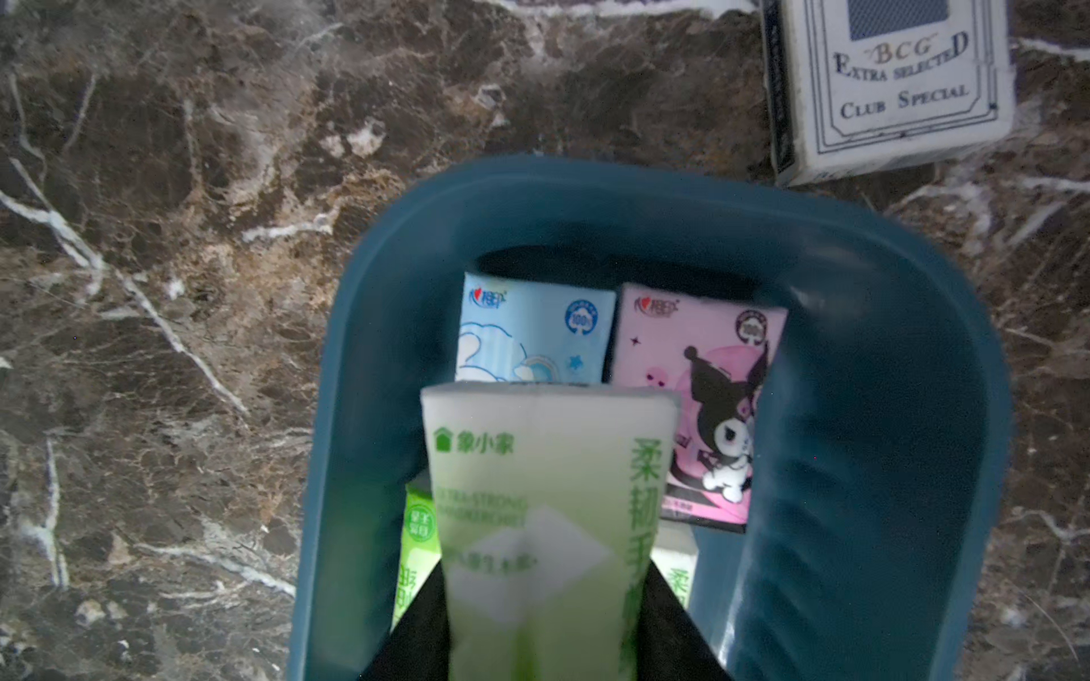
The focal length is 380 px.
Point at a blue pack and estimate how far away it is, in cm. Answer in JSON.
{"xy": [531, 330], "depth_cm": 12.9}
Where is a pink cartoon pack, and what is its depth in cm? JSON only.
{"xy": [696, 402], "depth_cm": 12.5}
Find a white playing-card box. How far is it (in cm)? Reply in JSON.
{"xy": [889, 88], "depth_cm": 12.5}
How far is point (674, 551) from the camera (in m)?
0.13
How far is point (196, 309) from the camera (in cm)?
17.5
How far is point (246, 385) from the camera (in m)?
0.17
